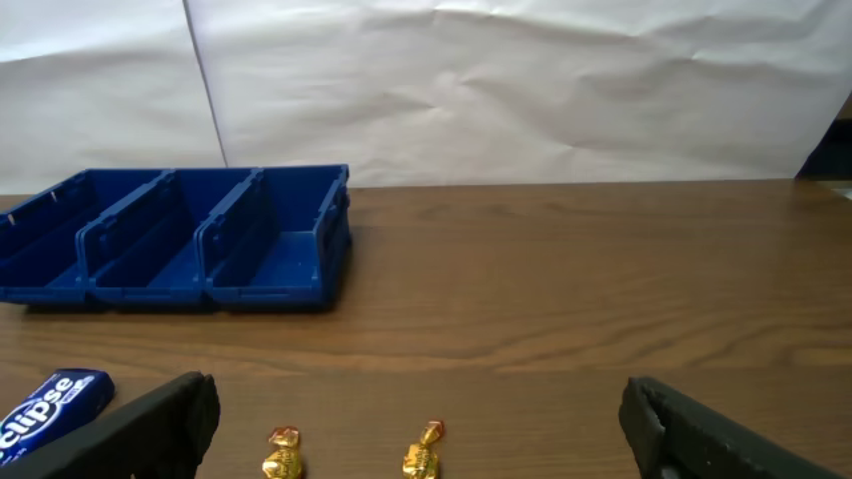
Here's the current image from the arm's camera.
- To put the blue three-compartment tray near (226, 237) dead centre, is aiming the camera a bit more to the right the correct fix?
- no
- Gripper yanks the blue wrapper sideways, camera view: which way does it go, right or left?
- right
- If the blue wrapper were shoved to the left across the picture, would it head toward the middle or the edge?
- the edge
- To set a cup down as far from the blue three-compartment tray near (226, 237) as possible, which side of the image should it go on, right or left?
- right
